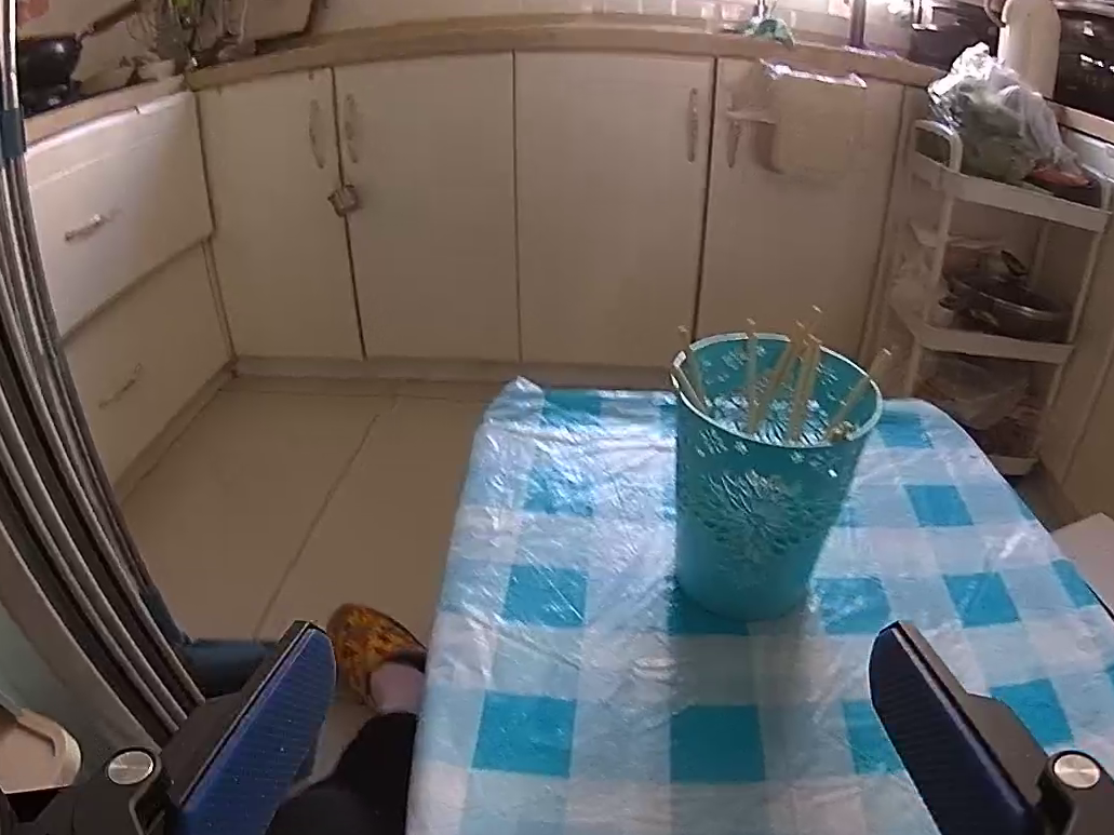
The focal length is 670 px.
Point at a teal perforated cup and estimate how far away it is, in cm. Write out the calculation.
Position in the image: (755, 501)
Opposite edges: (677, 476), (852, 478)
Span in pixels = sqrt((852 - 677)**2 + (478 - 476)**2) = 175 px
Actual span ~ 10.6 cm
Depth = focal length * actual span / span in pixels = 670 * 10.6 / 175 = 40.6 cm
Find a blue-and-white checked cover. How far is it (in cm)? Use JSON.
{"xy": [654, 789], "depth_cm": 33.3}
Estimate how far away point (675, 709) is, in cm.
38.1
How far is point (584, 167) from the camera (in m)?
1.193
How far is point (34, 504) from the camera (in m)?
0.277
